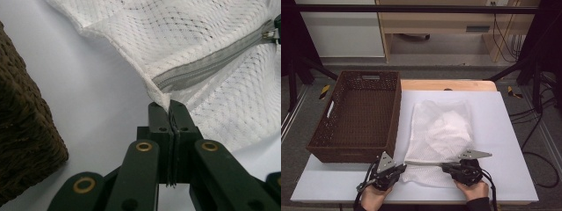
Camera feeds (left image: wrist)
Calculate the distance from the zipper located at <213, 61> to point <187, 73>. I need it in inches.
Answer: 1.0 inches.
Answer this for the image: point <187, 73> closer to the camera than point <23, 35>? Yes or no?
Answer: Yes.
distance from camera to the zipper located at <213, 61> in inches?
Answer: 4.8 inches.
